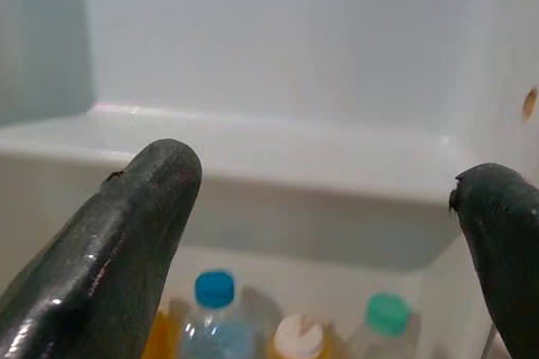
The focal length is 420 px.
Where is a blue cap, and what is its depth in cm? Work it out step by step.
Pixel: (214, 286)
Edge pixels: (194, 289), (233, 289)
Apparent size = 233 − 194 = 39 px
Real size ≈ 2.5 cm
Depth = focal length × real size ÷ apparent size = 420 × 2.5 ÷ 39 = 26.9 cm
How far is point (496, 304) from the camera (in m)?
0.082
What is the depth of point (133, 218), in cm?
6.9
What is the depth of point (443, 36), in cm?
22.4
